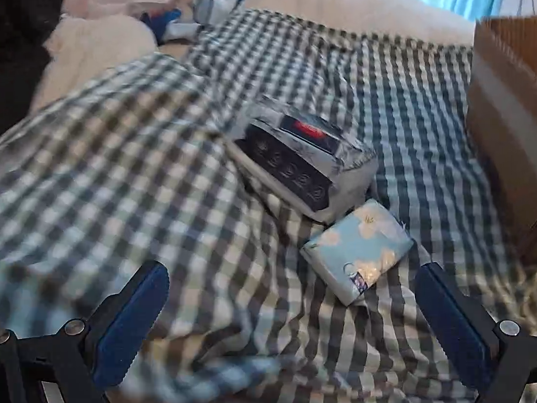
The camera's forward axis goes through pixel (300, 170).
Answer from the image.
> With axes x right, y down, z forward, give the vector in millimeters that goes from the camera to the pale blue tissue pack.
(54, 46, 208)
